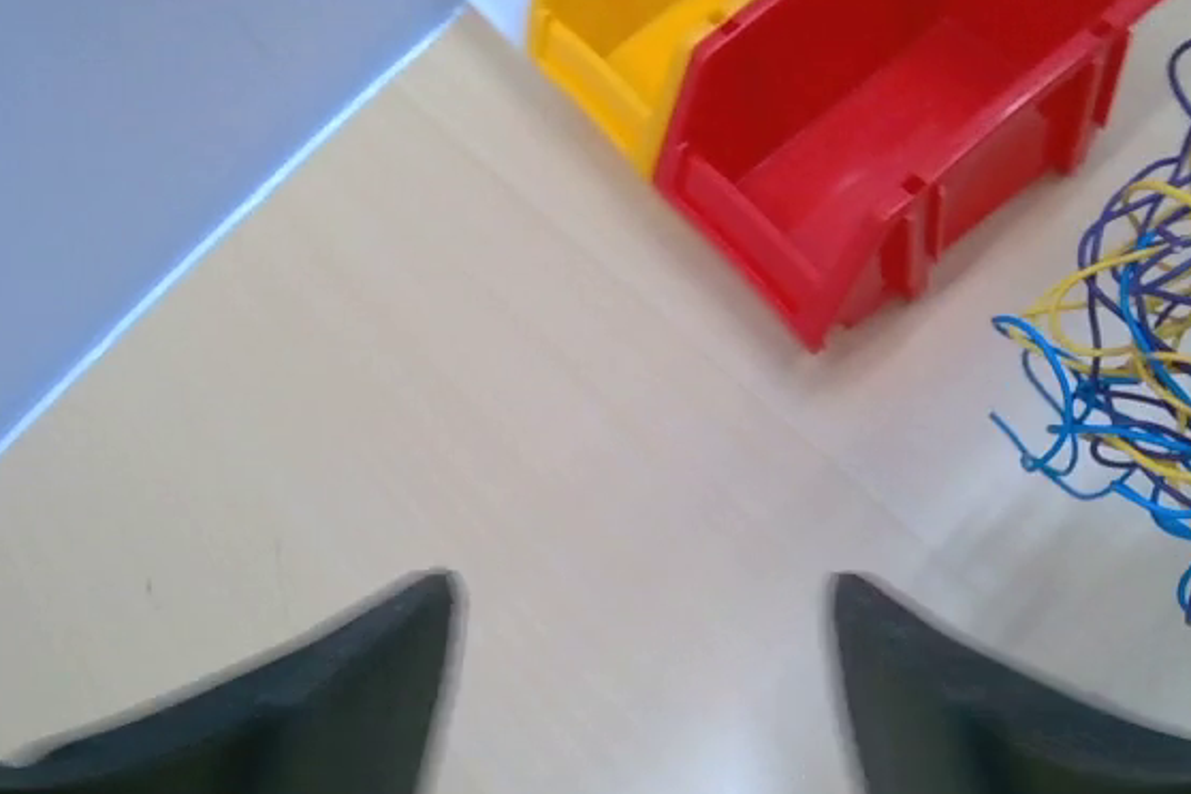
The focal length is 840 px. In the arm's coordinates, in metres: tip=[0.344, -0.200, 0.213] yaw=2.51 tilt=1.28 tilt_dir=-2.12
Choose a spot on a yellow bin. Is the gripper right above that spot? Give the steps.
Yellow bin: at (613, 35)
Where the gripper would land: (803, 719)
Offset right in the image ≈ -0.074 m
Offset up in the image ≈ 0.359 m
Image right, in the arm's axes = (cos(yaw), sin(yaw)) = (cos(2.51), sin(2.51)) = (-0.807, 0.590)
Image up, in the arm's axes = (-sin(yaw), cos(yaw)) = (-0.590, -0.807)
Move = offset right × image right + offset up × image up = -0.074 × (-0.807, 0.590) + 0.359 × (-0.590, -0.807) = (-0.152, -0.333) m
Goal = tip + move = (0.344, -0.200) + (-0.152, -0.333) = (0.192, -0.533) m
Length of the move = √((-0.152)² + (-0.333)²) = 0.366 m
Lined up (within 0.02 m)? 0.366 ≥ 0.02, so no
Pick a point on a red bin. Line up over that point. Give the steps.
Red bin: at (865, 112)
Where the gripper would land: (803, 719)
Offset right in the image ≈ 0.051 m
Offset up in the image ≈ 0.285 m
Image right, in the arm's axes = (cos(yaw), sin(yaw)) = (cos(2.51), sin(2.51)) = (-0.807, 0.590)
Image up, in the arm's axes = (-sin(yaw), cos(yaw)) = (-0.590, -0.807)
Move = offset right × image right + offset up × image up = 0.051 × (-0.807, 0.590) + 0.285 × (-0.590, -0.807) = (-0.209, -0.200) m
Goal = tip + move = (0.344, -0.200) + (-0.209, -0.200) = (0.135, -0.400) m
Length of the move = √((-0.209)² + (-0.200)²) = 0.289 m
Already lined up (within 0.02 m)? 0.289 ≥ 0.02, so no
